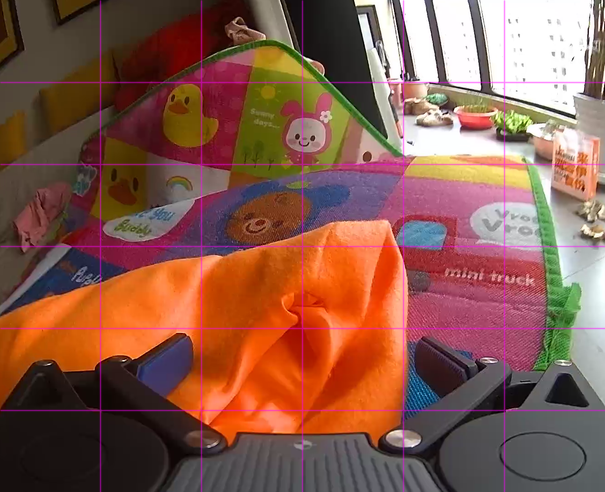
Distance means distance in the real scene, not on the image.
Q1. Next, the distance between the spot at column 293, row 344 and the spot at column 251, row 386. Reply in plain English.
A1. That's roughly 2.2 centimetres.

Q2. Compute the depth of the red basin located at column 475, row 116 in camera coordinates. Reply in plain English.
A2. About 205.5 centimetres.

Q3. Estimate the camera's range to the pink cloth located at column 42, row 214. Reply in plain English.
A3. Close to 83.8 centimetres.

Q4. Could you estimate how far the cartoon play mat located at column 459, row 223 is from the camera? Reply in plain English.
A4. It's roughly 24.5 centimetres from the lens.

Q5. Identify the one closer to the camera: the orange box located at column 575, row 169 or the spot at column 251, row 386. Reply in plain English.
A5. Looks like the spot at column 251, row 386.

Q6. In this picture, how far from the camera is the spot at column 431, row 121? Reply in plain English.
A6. Roughly 236.1 centimetres from the viewpoint.

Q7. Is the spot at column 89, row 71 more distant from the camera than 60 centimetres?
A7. yes

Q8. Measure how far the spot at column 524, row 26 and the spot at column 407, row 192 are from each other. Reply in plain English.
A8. About 241.3 centimetres.

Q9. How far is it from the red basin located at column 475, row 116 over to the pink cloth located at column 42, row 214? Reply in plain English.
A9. About 248.9 centimetres.

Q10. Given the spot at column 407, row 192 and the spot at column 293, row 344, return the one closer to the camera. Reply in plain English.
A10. That would be the spot at column 293, row 344.

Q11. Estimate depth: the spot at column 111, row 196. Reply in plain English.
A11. Roughly 71.2 centimetres.

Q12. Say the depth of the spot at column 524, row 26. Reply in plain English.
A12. I'd say 159.6 centimetres.

